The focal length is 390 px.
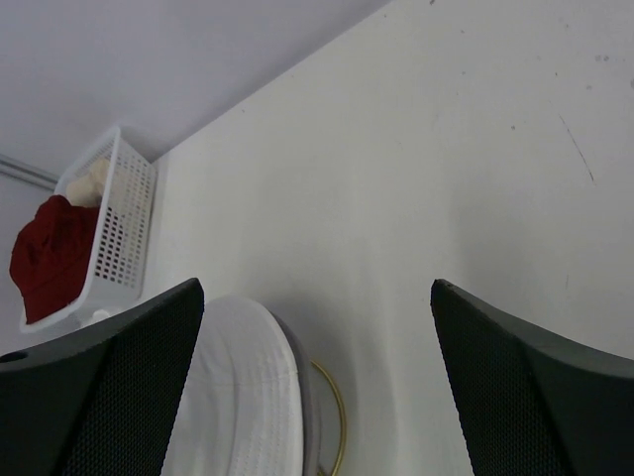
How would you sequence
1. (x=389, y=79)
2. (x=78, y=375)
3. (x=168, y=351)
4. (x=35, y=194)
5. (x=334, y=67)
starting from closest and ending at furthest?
(x=78, y=375), (x=168, y=351), (x=389, y=79), (x=334, y=67), (x=35, y=194)

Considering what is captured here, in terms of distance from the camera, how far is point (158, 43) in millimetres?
567

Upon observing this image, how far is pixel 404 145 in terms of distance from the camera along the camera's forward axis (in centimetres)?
41.8

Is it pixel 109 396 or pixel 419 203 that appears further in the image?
pixel 419 203

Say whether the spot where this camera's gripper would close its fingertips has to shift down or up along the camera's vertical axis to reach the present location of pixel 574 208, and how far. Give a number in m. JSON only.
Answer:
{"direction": "up", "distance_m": 0.042}

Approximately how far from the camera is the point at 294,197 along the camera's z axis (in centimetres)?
50.0

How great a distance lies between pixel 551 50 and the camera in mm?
348

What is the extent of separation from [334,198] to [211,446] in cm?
29.5

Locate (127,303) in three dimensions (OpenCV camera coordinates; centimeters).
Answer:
(-33.4, 10.8, 66.2)

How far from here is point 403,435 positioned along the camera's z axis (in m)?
0.33

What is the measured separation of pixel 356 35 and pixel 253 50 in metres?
0.16

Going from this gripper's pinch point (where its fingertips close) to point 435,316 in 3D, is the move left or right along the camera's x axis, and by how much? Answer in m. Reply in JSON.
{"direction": "right", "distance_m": 0.044}

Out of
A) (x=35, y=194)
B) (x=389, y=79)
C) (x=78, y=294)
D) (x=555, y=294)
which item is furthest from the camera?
(x=35, y=194)

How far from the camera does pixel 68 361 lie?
0.07m

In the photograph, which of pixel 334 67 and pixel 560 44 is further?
pixel 334 67

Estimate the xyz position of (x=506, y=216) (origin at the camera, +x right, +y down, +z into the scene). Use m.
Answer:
(0.157, -0.021, 0.328)

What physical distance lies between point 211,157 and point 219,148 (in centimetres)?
2.2

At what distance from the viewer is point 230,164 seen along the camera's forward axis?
2.034 feet

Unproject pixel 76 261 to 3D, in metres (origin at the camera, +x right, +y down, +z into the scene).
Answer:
(-0.405, 0.034, 0.635)

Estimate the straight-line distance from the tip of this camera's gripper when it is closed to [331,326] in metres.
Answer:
0.27

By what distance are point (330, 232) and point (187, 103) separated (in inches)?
16.26

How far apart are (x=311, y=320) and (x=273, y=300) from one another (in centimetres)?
6.5

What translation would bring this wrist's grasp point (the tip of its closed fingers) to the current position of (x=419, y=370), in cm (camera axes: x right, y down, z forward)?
(8.6, 9.5, 18.5)

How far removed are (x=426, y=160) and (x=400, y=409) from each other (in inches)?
9.41

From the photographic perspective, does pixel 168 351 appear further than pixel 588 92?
No

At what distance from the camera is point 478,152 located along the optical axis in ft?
1.19

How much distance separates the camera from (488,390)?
9.9 centimetres
